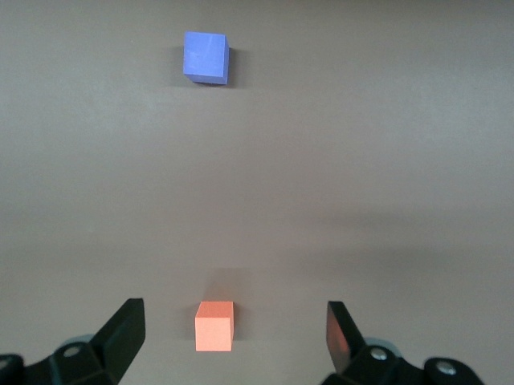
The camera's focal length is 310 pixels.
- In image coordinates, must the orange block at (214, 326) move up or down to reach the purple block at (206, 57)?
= up
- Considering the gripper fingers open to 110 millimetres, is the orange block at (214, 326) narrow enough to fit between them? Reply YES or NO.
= YES.
